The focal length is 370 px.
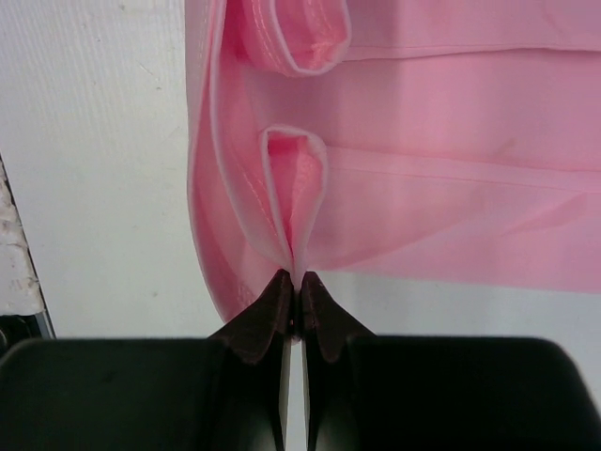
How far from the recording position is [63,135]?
0.244 meters

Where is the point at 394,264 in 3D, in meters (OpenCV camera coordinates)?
(0.066, 0.027, 0.251)

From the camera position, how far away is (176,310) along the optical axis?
281 millimetres

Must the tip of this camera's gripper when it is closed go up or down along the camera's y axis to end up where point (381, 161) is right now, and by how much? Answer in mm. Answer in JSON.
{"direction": "up", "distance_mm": 59}

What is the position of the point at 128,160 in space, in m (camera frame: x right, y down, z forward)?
(-0.113, -0.043, 0.246)

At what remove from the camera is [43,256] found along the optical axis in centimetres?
27.5

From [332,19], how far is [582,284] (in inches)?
9.25

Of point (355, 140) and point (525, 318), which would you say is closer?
point (355, 140)

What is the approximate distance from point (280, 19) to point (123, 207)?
161 mm

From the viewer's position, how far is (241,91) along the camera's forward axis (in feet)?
0.670

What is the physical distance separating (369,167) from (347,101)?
0.042 meters

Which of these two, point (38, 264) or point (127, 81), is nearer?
point (127, 81)

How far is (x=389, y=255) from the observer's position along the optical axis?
248 mm

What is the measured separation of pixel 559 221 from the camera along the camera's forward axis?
231 millimetres

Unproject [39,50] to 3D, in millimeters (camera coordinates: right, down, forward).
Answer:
(-160, -108, 228)

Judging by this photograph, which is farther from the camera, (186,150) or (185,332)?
(185,332)

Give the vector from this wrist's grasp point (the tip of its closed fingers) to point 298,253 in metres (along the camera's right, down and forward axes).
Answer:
(0.000, -0.009, 0.000)

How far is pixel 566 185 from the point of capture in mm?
222

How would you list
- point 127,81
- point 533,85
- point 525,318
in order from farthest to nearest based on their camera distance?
point 525,318 → point 127,81 → point 533,85

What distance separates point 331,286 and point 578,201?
0.164m

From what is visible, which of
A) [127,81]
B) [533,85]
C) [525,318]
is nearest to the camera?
[533,85]

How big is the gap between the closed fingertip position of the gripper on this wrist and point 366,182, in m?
0.104

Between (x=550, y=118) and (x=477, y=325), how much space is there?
145 mm

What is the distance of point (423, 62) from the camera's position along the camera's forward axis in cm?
20.8

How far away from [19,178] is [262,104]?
0.184 meters

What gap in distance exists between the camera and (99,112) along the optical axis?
23.8 centimetres

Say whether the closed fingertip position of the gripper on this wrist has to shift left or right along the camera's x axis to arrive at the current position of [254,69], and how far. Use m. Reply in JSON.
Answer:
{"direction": "left", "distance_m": 0.024}
